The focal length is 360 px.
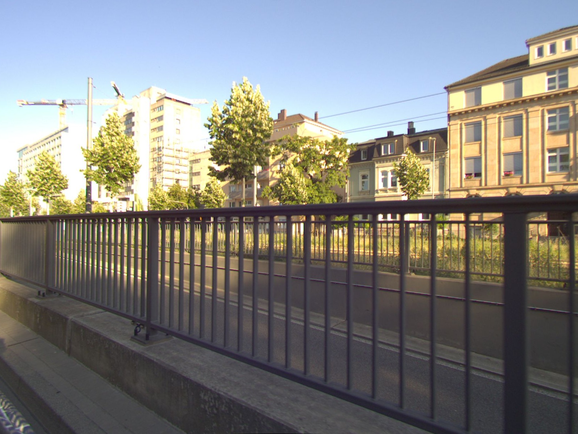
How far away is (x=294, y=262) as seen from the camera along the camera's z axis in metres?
8.70

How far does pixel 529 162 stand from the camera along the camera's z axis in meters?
35.2

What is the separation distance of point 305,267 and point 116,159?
46.3ft

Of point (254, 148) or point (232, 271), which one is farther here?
point (254, 148)

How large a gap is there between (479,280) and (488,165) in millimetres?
34984

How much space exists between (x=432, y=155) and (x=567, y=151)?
468 inches

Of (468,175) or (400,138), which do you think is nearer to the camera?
(468,175)

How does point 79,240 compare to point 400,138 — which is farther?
point 400,138

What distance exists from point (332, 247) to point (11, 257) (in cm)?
1765

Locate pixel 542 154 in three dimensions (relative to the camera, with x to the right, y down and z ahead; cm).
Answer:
(2377, -568, 3455)

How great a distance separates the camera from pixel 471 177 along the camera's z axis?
38.5 meters

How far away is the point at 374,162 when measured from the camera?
44161mm

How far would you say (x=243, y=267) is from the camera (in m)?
9.50

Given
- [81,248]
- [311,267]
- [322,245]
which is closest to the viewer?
[81,248]

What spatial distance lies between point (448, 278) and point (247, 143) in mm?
7177

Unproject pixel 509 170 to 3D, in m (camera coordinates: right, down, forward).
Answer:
(21.80, -4.43, 36.34)

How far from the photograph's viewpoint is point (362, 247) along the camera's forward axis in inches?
841

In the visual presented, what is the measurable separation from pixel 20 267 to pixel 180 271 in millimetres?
6459

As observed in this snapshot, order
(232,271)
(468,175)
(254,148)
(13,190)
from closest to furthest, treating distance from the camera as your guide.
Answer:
1. (232,271)
2. (254,148)
3. (13,190)
4. (468,175)

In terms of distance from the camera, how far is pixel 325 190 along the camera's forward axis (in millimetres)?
50869

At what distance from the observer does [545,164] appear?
34326 mm

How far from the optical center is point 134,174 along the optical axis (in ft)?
62.4

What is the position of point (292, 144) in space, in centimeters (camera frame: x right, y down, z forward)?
(45, -860, 4413)
